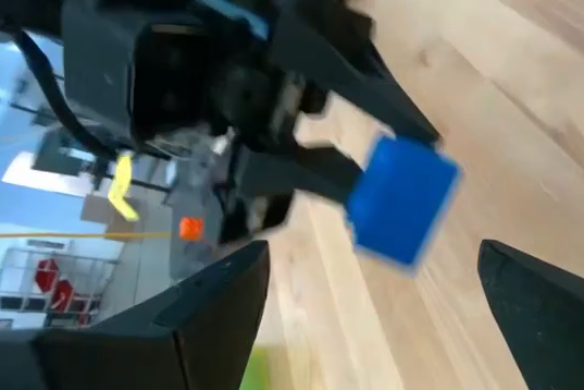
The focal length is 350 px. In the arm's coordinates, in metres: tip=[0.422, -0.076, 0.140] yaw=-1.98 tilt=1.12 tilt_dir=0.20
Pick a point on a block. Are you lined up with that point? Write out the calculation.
Block: at (402, 198)
Where the gripper would land, going straight down: (406, 268)
Gap right in the image ≈ 0.007 m
Gap up in the image ≈ 0.022 m
Image right, in the arm's axes = (cos(yaw), sin(yaw)) = (cos(-1.98), sin(-1.98)) = (-0.398, -0.917)
Image up, in the arm's axes = (-sin(yaw), cos(yaw)) = (0.917, -0.398)
Move = gap right × image right + gap up × image up = 0.007 × (-0.398, -0.917) + 0.022 × (0.917, -0.398) = (0.017, -0.015) m
Target = tip + move = (0.422, -0.076) + (0.017, -0.015) = (0.439, -0.091) m
Length of the move = √(0.017² + (-0.015)²) = 0.023 m
Lined up (within 0.02 m)? 0.023 ≥ 0.02, so no
